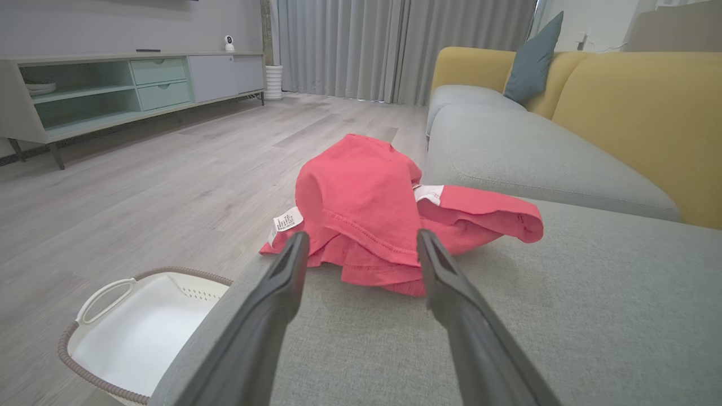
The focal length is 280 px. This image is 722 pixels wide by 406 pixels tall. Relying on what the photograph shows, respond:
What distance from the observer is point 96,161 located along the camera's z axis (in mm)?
1421

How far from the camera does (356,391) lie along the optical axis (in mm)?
198

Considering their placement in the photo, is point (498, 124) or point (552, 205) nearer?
point (552, 205)

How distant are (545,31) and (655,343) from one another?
2.01m

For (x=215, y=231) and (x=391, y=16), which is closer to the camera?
(x=215, y=231)

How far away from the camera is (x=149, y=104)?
1.68 metres

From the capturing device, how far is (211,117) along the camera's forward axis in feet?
7.81

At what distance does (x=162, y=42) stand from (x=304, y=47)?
75.78 inches

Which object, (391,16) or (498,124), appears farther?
(391,16)

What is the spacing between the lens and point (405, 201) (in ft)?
0.92

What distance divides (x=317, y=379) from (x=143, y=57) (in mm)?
2135

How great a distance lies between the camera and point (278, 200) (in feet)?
3.87

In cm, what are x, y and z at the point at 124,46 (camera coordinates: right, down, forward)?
(-162.0, -115.7, 178.9)

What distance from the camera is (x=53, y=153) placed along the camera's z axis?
127.0 centimetres

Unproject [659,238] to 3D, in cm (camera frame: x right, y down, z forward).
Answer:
(42.2, 3.3, 37.0)

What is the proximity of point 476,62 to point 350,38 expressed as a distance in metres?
1.73

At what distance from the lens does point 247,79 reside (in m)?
2.57
